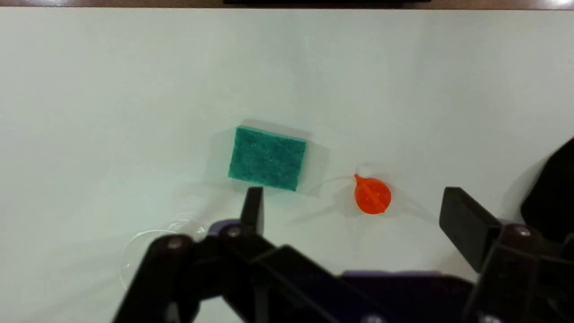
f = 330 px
[request] How far off is the point at <370, 131> from whoever took this picture? Reply in plain English.
[reply] The point at <370, 131> sits about 15 inches away.
[request] Is the spot at <372, 196> further back in the scene than the point at <475, 288>? Write 1 for yes and 0 for no.
[reply] 1
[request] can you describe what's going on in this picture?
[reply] a black gripper is held over a white surface, with its fingers showing along the bottom. there's a green rectangular pad and a small orange-red item with a pointed tip on the surface. something clear and round is partly visible at the lower left, and a black object sits at the right edge.
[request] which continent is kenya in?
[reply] kenya is in africa.
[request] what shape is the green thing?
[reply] it's roughly rectangular.
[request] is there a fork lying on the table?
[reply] no, there's no fork in view.
[request] In this photo, does the point at <532, 232> lie less than 2 inches from the point the shot was taken from? Write 1 for yes and 0 for no.
[reply] 0
